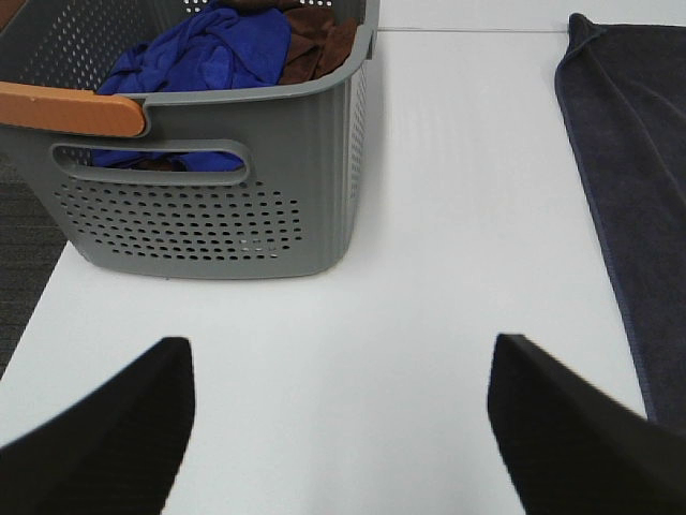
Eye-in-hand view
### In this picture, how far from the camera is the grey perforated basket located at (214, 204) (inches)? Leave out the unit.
14.0

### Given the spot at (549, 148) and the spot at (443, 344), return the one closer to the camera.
spot at (443, 344)

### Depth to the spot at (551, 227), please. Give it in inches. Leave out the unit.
18.4

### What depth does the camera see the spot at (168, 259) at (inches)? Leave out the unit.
16.1

